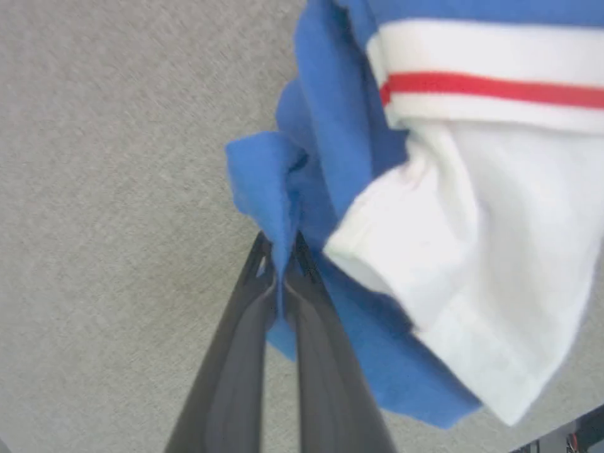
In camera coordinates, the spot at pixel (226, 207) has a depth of 13.7 cm.
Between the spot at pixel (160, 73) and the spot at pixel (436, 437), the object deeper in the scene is the spot at pixel (436, 437).
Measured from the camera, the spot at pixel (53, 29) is 12.8 cm away.
